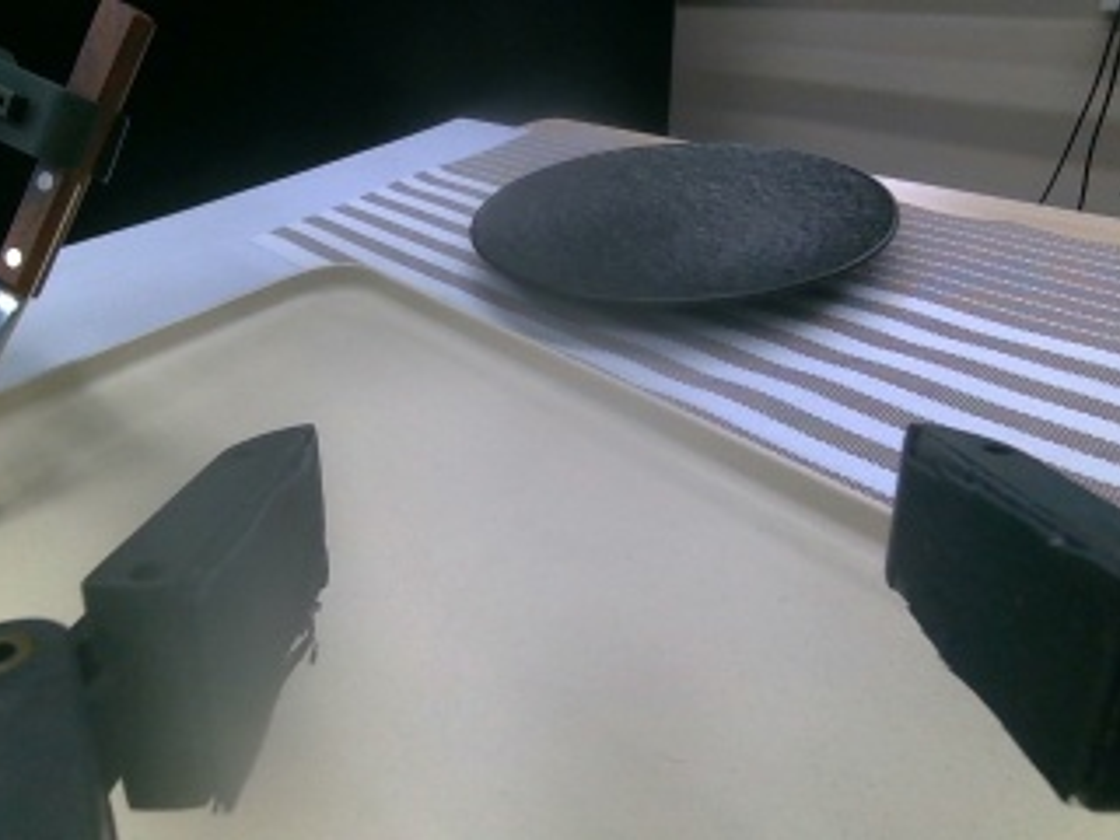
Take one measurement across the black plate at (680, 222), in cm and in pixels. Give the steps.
True size: about 20.1 cm
Edges: (474, 224), (894, 224)
Size in the image = 894 - 474 = 420 px
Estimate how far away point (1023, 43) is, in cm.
119.9
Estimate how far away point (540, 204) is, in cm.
42.3
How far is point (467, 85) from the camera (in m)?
1.001
